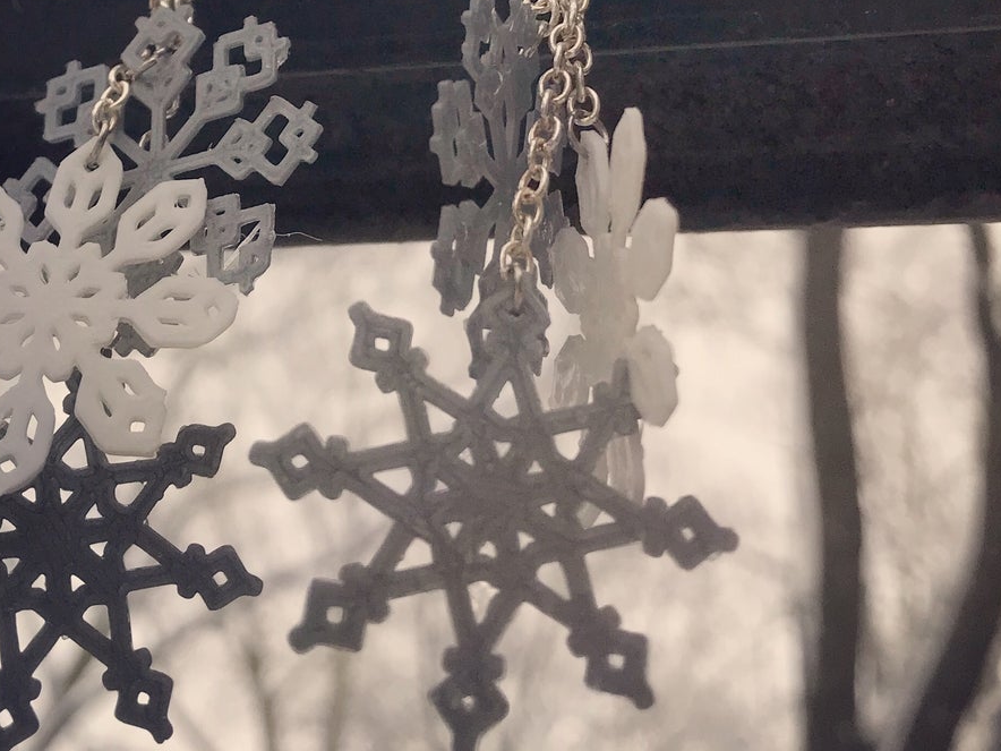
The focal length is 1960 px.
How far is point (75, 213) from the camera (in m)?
0.215
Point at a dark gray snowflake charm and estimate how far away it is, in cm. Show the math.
Position in the image: (486, 510)
Opposite edges: (352, 307), (643, 706)
Size in pixels = sqrt((643 - 352)**2 + (706 - 307)**2) = 494 px
Real size ~ 4.8 cm
Distance from the camera = focal length * real size / size in pixels = 1960 * 4.8 / 494 = 19.0 cm
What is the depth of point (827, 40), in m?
0.230
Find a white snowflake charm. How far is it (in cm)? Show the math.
Position in the image: (616, 288)
Opposite edges: (622, 491), (625, 110)
Size in pixels = sqrt((625 - 622)**2 + (491 - 110)**2) = 381 px
Real size ~ 3.8 cm
Distance from the camera = focal length * real size / size in pixels = 1960 * 3.8 / 381 = 19.5 cm
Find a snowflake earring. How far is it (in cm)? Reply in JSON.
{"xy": [499, 429], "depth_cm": 19.2}
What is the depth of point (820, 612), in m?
0.236
